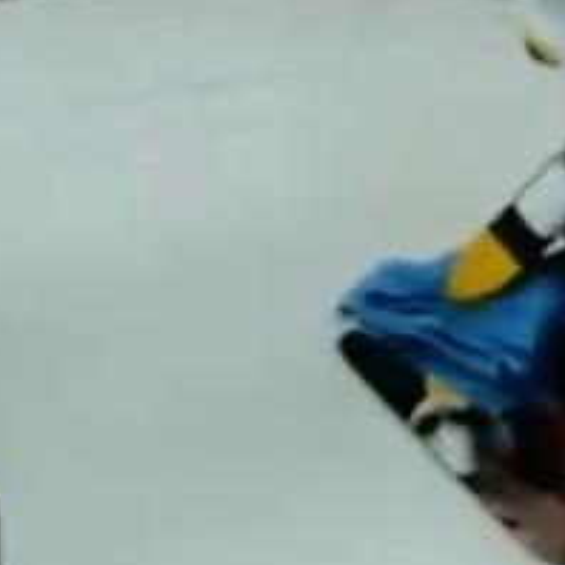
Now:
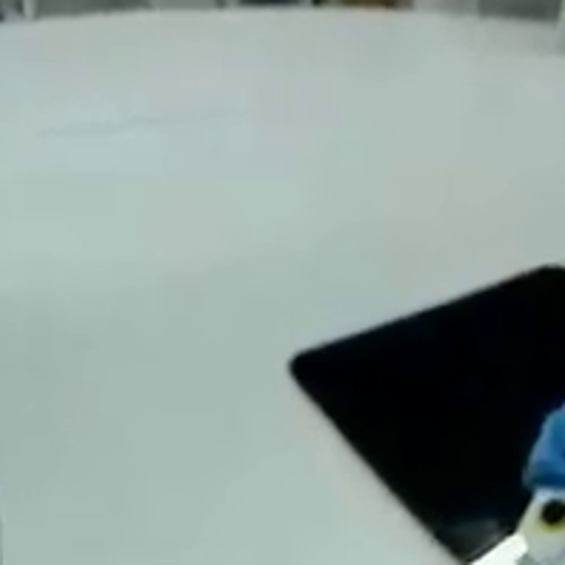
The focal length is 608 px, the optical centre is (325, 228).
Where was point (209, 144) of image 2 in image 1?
[224, 113]
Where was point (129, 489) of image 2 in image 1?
[169, 475]
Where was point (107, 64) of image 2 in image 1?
[111, 35]
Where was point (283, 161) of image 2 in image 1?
[302, 131]
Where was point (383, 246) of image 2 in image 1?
[412, 217]
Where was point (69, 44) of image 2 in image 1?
[72, 16]
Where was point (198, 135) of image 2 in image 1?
[212, 105]
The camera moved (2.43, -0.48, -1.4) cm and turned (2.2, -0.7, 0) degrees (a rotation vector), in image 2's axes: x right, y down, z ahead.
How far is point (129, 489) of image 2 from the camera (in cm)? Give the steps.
In image 1: (169, 475)
Lens distortion: too large to triangulate
Depth ≈ 23.2 cm
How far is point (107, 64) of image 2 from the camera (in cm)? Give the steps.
In image 1: (111, 35)
Lens distortion: too large to triangulate
Depth ≈ 80.5 cm
